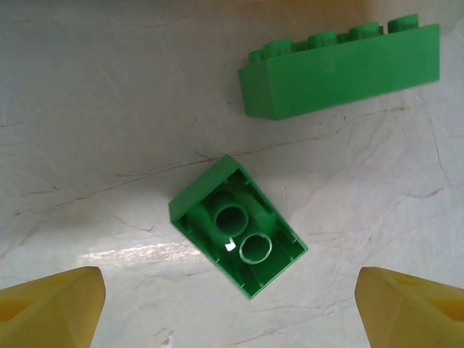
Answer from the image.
**After a 180-degree roll of the camera about its lens axis, is the small green plastic brick seen at (222, 212) pictured to the left or right of the green lego seen at (328, 70)?**
Right

**If this photo were mirrored left-to-right, would the green lego seen at (328, 70) then appear to the right of the small green plastic brick seen at (222, 212)?**
No

